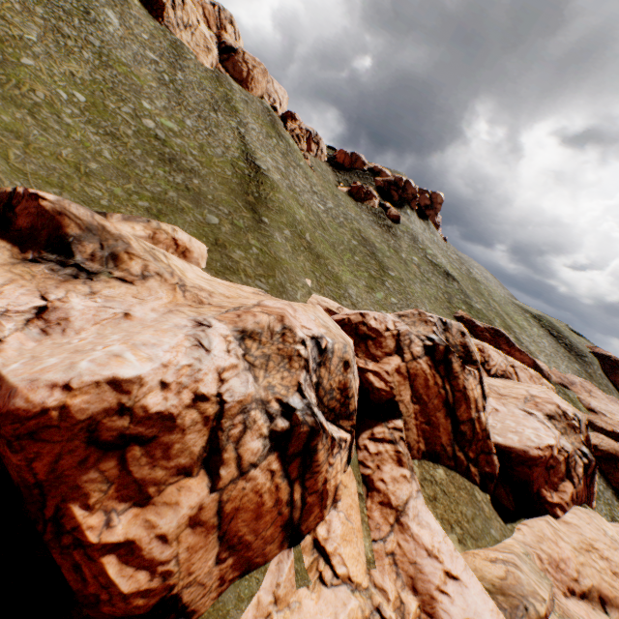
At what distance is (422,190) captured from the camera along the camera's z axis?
252 ft

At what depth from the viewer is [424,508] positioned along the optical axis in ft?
58.7

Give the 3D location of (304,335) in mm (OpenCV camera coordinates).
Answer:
(-246, 1187, 14336)

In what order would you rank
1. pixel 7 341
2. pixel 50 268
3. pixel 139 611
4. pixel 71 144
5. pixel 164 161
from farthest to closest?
1. pixel 164 161
2. pixel 71 144
3. pixel 50 268
4. pixel 7 341
5. pixel 139 611

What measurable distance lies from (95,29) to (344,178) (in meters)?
46.6

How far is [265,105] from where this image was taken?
57406 mm

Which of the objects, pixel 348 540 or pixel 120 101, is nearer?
pixel 348 540

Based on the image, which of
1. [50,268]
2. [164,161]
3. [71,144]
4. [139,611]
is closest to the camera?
[139,611]

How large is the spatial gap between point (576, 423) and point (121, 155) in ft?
154

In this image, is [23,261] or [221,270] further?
[221,270]

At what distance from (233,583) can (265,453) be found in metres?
5.09

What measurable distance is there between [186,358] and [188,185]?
23.9m

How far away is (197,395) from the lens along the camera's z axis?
33.8 feet

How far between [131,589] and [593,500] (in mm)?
39738

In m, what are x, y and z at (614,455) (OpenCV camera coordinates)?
(35.83, 17.09, 36.34)

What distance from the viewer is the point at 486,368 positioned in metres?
36.7

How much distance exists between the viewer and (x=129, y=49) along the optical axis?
35.8 m

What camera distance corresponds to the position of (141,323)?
12.4 meters

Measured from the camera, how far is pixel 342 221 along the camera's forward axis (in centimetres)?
4938

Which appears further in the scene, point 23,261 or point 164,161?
point 164,161

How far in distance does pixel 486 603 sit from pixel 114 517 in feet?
54.3

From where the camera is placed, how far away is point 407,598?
1384cm

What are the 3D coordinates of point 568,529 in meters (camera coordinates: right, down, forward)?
(18.94, 16.11, 22.66)
